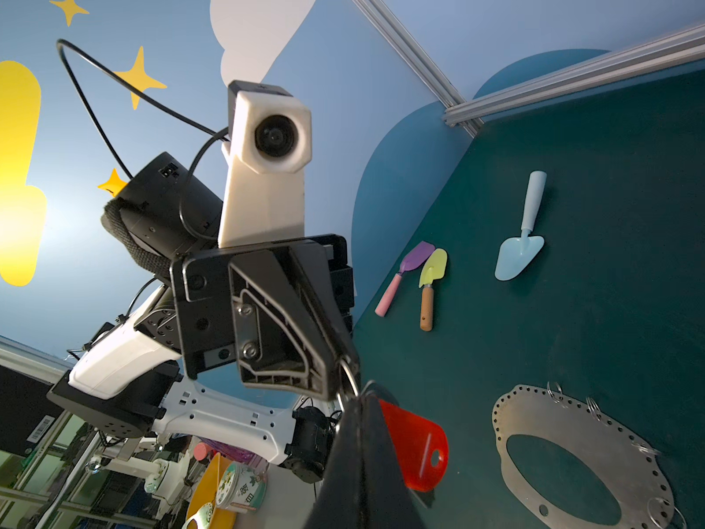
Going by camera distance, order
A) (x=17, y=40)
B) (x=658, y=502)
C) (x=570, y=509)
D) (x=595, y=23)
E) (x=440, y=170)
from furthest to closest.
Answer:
(x=440, y=170) > (x=17, y=40) > (x=595, y=23) > (x=570, y=509) > (x=658, y=502)

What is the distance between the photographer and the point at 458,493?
1.307 ft

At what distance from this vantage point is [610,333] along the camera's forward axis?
34.1 centimetres

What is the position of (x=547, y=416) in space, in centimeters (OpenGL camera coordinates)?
(22.8, -16.5, -35.5)

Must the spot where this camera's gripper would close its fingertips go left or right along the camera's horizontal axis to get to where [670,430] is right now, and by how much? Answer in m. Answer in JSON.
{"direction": "right", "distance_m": 0.286}

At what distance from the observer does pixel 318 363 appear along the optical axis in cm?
12.8

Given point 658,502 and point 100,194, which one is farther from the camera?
point 100,194

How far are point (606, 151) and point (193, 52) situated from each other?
0.793 meters

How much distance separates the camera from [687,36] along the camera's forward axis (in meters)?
0.334

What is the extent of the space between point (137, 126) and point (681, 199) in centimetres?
90.0

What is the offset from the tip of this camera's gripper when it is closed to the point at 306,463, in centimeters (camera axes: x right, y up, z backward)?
(-7.1, -24.2, -38.3)

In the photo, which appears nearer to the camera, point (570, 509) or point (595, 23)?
point (570, 509)

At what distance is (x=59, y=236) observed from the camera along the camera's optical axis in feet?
2.005

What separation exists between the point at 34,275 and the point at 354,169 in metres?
0.709

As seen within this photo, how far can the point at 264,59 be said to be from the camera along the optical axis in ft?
2.099

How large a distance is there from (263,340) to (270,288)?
26mm

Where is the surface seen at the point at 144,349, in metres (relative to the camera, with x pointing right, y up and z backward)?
(-0.207, -0.078, -0.307)

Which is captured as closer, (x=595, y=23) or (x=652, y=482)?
(x=652, y=482)

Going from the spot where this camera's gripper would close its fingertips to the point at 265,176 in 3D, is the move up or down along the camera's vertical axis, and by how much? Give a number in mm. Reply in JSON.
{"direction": "up", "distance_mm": 88}

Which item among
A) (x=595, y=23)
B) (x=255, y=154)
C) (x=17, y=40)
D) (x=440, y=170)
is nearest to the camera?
(x=255, y=154)

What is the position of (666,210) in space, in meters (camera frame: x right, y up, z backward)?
(0.383, 0.062, -0.349)

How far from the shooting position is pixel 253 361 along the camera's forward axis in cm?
15.2

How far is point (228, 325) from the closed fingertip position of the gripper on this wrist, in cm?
9.4

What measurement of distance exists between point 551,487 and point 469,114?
2.293 ft

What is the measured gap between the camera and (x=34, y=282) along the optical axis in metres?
0.619

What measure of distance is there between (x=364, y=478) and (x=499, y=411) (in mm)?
407

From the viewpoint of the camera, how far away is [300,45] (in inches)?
25.72
